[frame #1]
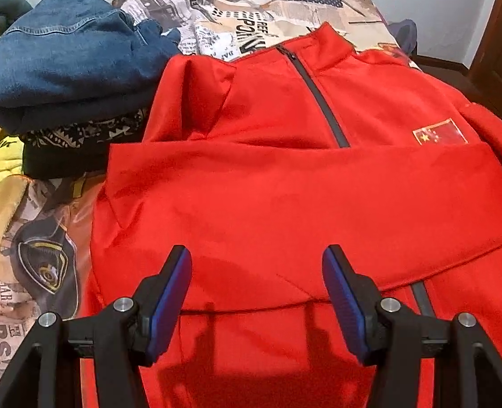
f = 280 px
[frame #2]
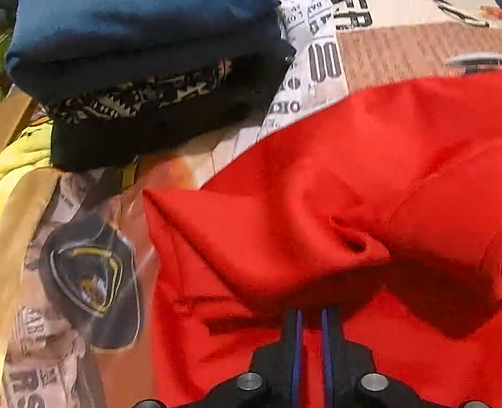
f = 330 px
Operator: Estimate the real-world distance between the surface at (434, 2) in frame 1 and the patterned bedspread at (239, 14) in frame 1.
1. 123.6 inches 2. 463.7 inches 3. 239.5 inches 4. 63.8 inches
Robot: 4.
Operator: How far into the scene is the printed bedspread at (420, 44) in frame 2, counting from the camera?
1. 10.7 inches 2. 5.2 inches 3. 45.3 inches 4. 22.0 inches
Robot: 1.
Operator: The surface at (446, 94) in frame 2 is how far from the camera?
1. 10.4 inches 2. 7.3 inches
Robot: 2.
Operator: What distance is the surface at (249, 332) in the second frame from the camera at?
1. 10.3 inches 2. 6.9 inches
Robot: 2.
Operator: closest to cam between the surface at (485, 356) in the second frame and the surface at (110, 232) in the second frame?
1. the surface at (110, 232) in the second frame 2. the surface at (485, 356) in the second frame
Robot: 2.
